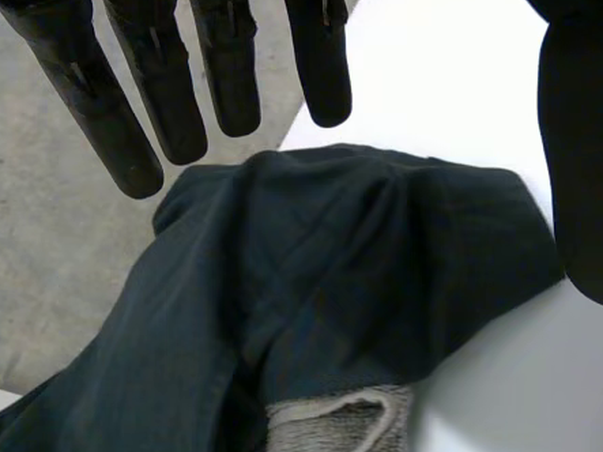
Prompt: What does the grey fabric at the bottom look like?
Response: It has a rough, fuzzy, flecked texture.

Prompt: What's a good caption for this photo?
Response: Robot hand above dark fabric

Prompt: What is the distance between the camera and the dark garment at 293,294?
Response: approx. 23.3 cm

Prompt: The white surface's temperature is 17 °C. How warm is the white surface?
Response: The white surface is at 17 °C.

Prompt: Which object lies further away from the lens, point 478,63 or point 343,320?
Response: point 478,63

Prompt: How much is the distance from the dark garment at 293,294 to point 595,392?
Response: approx. 12.2 cm

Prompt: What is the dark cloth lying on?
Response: A white surface.

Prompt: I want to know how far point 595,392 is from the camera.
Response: approx. 16.2 cm

